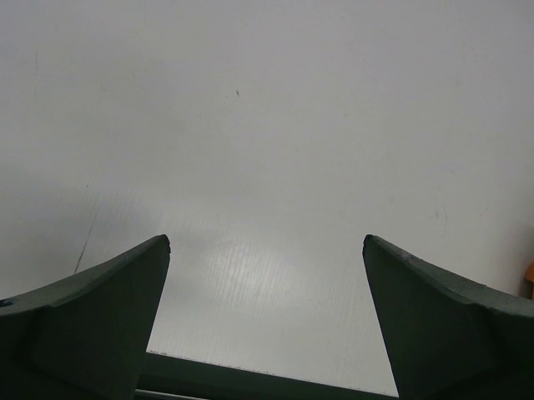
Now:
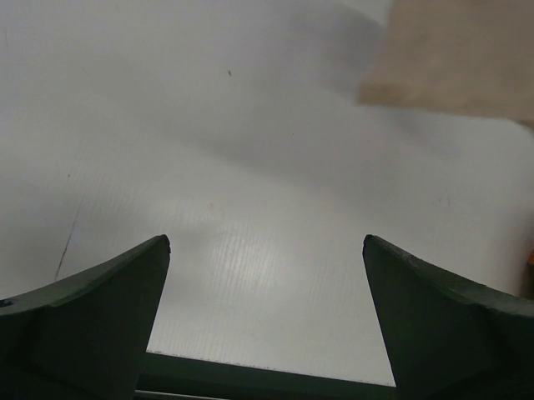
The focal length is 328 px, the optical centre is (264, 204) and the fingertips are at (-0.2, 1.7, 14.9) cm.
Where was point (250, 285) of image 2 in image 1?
[253, 292]
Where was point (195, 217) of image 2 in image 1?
[202, 226]
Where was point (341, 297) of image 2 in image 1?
[341, 306]
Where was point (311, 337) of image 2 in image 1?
[311, 344]
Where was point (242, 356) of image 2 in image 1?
[243, 360]
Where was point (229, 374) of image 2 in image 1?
[230, 377]
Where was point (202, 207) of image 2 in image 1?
[209, 217]
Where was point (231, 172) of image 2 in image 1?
[237, 184]
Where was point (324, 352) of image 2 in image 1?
[322, 359]
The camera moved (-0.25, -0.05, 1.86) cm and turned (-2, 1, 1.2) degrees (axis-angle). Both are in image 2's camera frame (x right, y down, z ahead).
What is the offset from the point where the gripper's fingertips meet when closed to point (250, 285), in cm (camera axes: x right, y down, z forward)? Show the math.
Same point in image 1: (253, 292)
Lens distortion: small
Without the rotation = (253, 292) rotated by (2, -1, -1.2) degrees = (249, 280)
Shift in y = 280 - 285 = -5 px, too small to triangulate
Depth by eye ≈ 31.5 cm
Right of the camera = (x - centre x) × depth / focal length = (250 - 264) × 31.5 / 328 = -1.3 cm
Down from the camera = (y - centre y) × depth / focal length = (285 - 204) × 31.5 / 328 = 7.8 cm
Offset = (right, down, depth) - fingertips = (-1.3, 7.8, 31.5) - (-0.2, 1.7, 14.9) = (-1.1, 6.1, 16.6) cm
Between the fingers? no
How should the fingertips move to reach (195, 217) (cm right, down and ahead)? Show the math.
Same point in image 1: (202, 226)
Lens distortion: small
Without the rotation = (202, 226) rotated by (2, -1, -1.2) degrees = (197, 216)
Shift in x = 197 - 195 = 2 px, too small to triangulate
Depth by eye ≈ 30.2 cm
Right of the camera = (x - centre x) × depth / focal length = (195 - 264) × 30.2 / 328 = -6.4 cm
Down from the camera = (y - centre y) × depth / focal length = (217 - 204) × 30.2 / 328 = 1.2 cm
Offset = (right, down, depth) - fingertips = (-6.4, 1.2, 30.2) - (-0.2, 1.7, 14.9) = (-6.2, -0.5, 15.3) cm
Between the fingers? no
